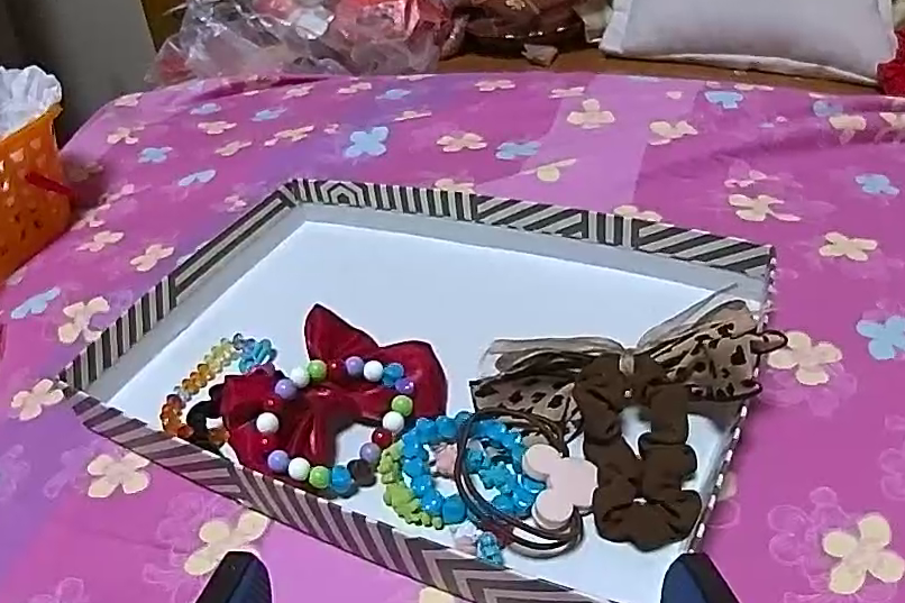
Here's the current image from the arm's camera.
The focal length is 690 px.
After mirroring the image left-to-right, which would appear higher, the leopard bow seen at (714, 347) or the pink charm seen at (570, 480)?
The leopard bow
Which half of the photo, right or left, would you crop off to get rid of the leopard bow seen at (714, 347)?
Right
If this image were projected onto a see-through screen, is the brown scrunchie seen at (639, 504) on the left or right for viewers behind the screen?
Left
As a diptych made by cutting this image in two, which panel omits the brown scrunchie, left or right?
Left
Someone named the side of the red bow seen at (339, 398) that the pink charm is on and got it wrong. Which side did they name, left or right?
Left
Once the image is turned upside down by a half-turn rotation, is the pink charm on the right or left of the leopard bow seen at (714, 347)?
Right
